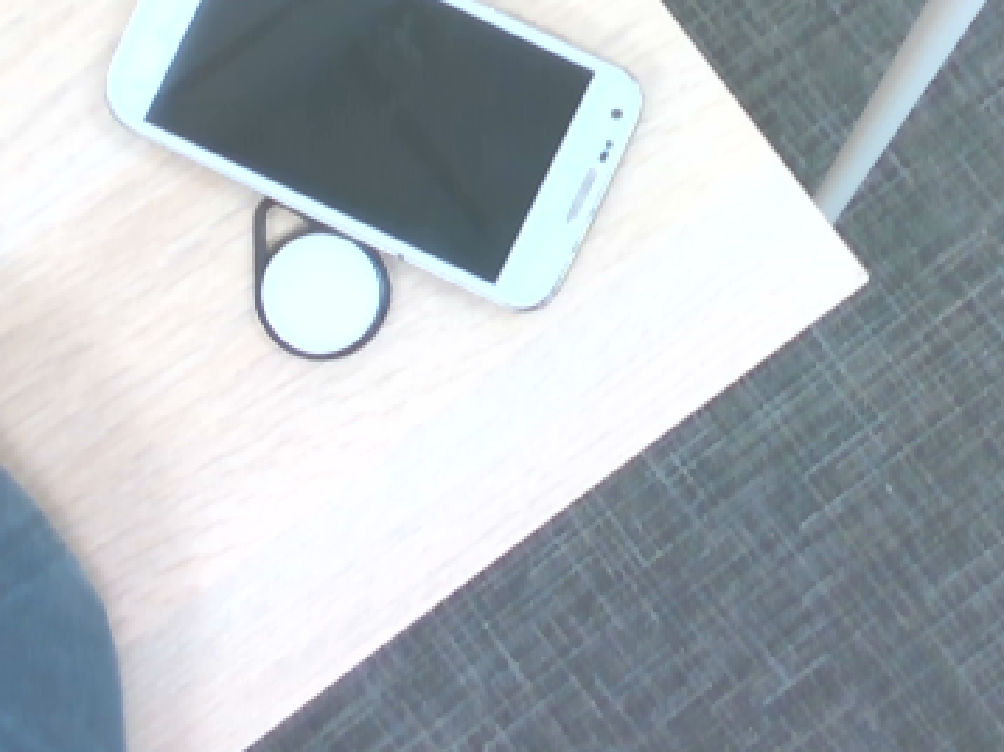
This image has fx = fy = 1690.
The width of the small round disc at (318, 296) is 1.4 inches.
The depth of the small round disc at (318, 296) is 17.4 inches.
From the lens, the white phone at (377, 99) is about 17.3 inches away.
